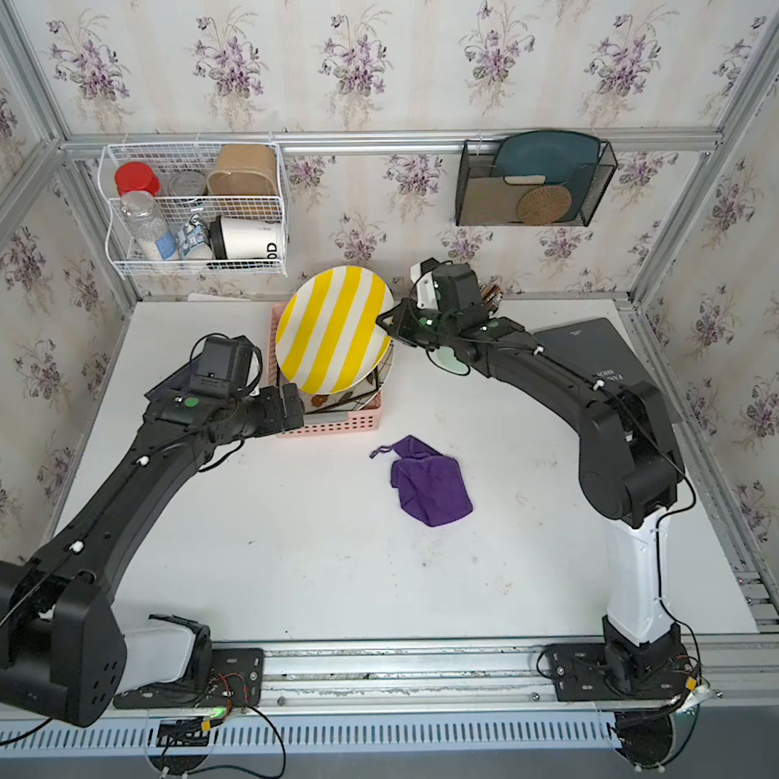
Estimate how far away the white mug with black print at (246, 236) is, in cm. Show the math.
True span ≈ 12.7 cm
Edge pixels: (209, 236), (283, 236)
Span in the image = 283 - 209 = 74 px
Focal length ≈ 530 px
Depth = focal length · true span / span in the image = 530 · 12.7 / 74 = 91.0 cm
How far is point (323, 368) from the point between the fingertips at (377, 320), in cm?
13.1
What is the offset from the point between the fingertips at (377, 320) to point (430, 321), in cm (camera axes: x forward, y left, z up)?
-11.5, -8.1, -0.7
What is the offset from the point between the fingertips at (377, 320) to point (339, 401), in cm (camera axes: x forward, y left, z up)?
3.1, 6.9, -14.6
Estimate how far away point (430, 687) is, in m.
0.740
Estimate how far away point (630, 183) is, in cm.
106.3
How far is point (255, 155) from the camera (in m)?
0.934
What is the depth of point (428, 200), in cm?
109.5
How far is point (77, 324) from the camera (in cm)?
106.7
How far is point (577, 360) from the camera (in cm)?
107.0
